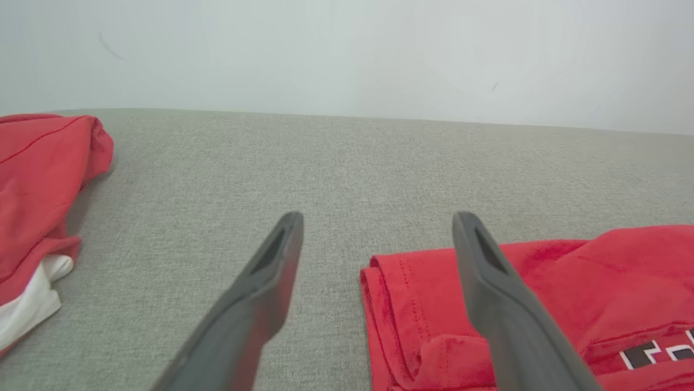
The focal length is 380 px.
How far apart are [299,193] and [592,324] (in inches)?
7.95

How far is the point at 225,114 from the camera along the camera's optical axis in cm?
40.7

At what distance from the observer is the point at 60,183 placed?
0.753 ft

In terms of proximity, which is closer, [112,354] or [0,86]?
[112,354]

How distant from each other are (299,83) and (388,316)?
1.422 ft

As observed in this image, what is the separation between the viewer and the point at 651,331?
19.9 cm

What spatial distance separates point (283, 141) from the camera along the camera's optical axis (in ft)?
1.14

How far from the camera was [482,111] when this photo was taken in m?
0.61

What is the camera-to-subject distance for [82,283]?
0.680 feet

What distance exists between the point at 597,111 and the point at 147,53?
0.72m

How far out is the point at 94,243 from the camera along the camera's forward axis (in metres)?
0.23

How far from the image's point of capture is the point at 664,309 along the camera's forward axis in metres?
0.21

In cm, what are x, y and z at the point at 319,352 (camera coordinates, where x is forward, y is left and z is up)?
(18.5, 1.4, -7.6)

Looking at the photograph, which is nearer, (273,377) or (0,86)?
(273,377)

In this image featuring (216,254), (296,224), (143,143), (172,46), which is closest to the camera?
(296,224)

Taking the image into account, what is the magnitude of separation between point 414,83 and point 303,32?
179mm

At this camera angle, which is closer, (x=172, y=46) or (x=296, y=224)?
(x=296, y=224)

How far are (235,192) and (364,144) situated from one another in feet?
0.43

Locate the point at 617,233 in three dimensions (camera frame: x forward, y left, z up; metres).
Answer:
(0.251, -0.190, -0.027)

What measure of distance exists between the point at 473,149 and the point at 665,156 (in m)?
0.25

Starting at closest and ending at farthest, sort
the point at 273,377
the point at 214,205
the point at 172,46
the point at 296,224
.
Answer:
the point at 296,224 → the point at 273,377 → the point at 214,205 → the point at 172,46

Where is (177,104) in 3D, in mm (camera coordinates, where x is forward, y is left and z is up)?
(550, 244, 132)

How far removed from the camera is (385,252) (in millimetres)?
236
